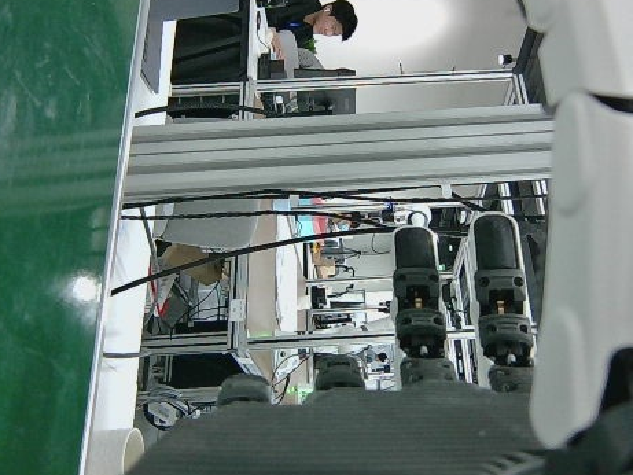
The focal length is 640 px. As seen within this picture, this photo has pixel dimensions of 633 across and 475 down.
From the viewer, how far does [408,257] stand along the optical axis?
0.239 meters

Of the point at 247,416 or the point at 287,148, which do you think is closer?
the point at 247,416

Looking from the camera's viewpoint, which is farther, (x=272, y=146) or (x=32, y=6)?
(x=272, y=146)

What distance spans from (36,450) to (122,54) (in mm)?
225

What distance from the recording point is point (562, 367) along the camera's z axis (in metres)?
0.085

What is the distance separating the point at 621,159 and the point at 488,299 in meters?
0.136

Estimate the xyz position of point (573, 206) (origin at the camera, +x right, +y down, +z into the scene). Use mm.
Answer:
(36, -4, 86)

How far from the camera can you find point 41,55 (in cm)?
27.1

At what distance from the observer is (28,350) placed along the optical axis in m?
0.255

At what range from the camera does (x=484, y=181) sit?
1.755ft

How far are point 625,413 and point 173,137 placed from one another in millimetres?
503

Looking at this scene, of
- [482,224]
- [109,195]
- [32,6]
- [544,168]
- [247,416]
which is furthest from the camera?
[544,168]

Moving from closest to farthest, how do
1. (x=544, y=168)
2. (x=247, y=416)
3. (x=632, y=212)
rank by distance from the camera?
(x=632, y=212)
(x=247, y=416)
(x=544, y=168)

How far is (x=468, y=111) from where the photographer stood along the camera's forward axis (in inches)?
21.15

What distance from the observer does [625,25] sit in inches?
3.47

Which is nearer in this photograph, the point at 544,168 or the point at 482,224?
the point at 482,224

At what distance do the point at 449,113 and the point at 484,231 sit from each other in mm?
332

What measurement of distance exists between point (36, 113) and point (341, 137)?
0.995ft

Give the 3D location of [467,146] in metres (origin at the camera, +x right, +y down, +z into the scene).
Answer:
(0.126, -0.076, 0.523)

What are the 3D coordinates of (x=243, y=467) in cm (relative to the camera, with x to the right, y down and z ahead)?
(-1.1, 3.4, 9.5)

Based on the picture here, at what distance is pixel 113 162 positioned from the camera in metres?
0.358

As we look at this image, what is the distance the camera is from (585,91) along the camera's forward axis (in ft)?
0.286

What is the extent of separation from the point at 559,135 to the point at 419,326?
0.136 metres
